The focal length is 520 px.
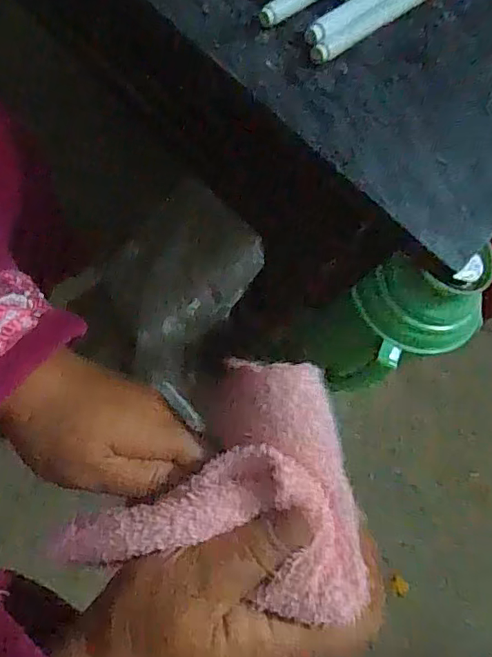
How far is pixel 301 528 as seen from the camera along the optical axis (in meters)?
0.236

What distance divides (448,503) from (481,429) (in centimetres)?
12.8

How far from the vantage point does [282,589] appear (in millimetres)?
232

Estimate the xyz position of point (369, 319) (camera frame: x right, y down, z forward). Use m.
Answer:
(0.119, -0.017, 0.591)

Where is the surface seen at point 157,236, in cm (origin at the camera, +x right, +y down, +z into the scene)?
(-12.1, -12.2, 64.7)

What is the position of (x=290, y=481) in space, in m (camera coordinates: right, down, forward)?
(0.013, 0.061, 0.236)

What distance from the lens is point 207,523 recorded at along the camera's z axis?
0.242 m

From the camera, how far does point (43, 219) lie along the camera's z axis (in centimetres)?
62.3

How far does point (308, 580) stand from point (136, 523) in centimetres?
7.7

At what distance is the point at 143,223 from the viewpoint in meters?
0.632

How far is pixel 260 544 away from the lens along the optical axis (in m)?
0.236

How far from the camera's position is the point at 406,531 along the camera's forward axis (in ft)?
2.975

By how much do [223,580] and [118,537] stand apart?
5.3cm

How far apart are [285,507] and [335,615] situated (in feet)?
0.134

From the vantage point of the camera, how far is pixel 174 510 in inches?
9.65

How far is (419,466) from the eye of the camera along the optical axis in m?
0.920

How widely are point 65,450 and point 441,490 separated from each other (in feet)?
2.578
